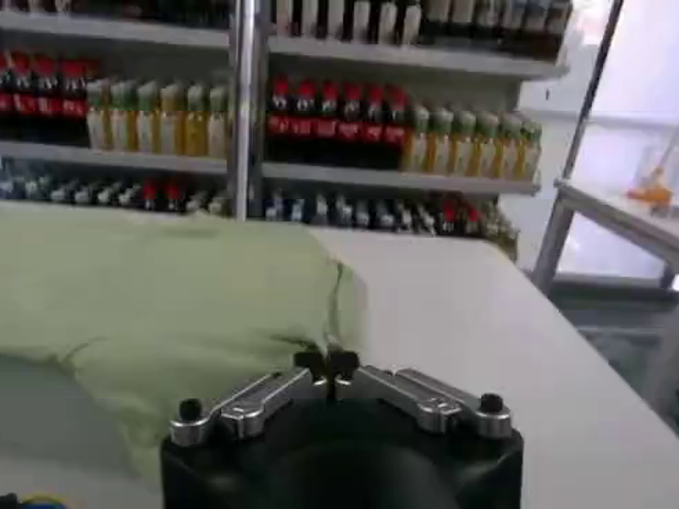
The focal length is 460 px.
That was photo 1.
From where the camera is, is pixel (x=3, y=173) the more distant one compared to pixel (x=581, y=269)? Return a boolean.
false

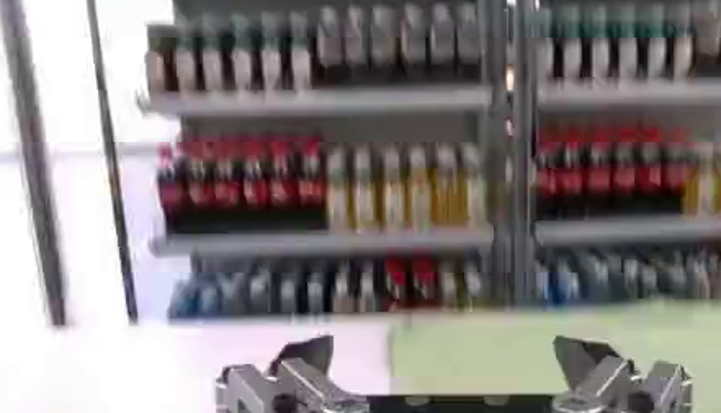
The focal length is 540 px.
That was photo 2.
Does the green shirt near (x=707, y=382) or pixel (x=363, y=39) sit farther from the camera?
pixel (x=363, y=39)

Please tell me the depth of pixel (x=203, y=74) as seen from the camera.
142 centimetres

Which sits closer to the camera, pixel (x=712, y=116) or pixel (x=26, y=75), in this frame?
pixel (x=712, y=116)

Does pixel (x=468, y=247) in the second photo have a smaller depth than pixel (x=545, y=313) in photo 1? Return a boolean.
false

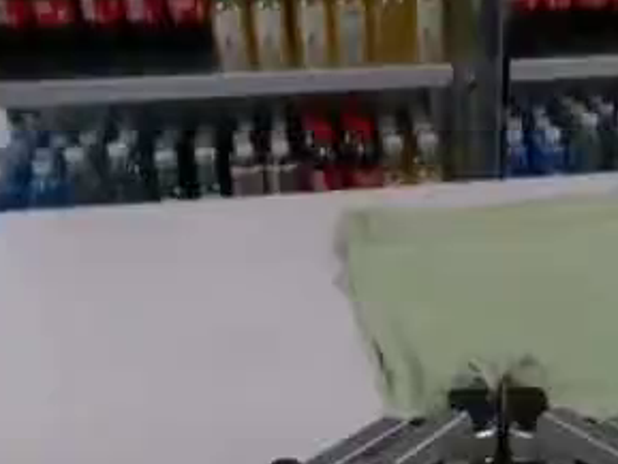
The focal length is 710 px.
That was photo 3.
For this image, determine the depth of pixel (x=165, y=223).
64 centimetres

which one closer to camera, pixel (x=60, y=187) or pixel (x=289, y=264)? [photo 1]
pixel (x=289, y=264)

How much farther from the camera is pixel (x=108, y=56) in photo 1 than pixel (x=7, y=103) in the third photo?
20 centimetres

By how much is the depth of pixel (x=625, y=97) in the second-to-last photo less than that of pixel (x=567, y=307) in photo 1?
101 centimetres

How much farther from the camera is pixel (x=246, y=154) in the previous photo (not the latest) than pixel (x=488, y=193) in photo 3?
78 centimetres

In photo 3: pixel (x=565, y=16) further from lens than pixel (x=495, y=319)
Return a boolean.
true

